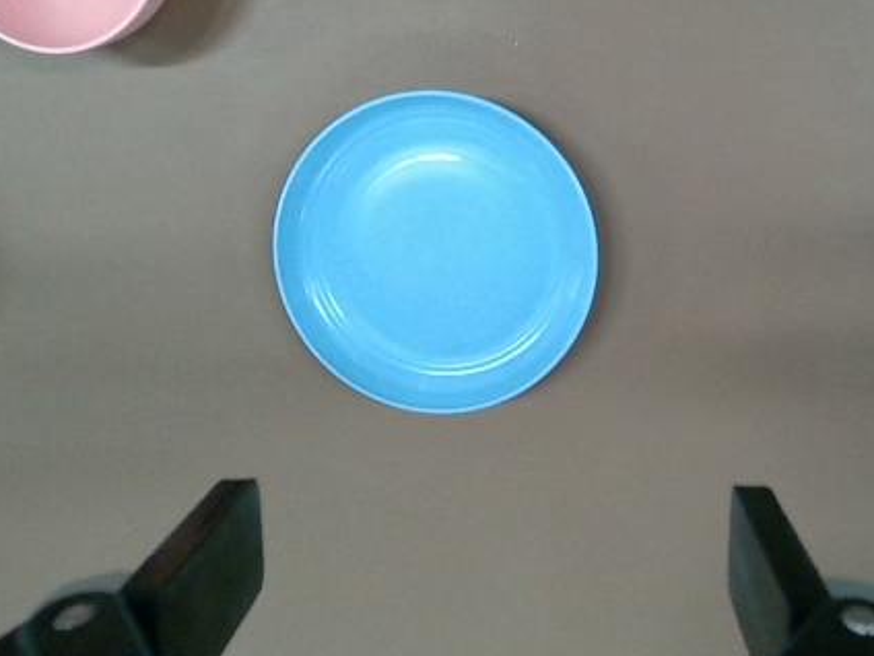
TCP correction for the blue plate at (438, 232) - 0.059 metres to the left, 0.009 metres up
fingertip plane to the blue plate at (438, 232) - 0.338 metres
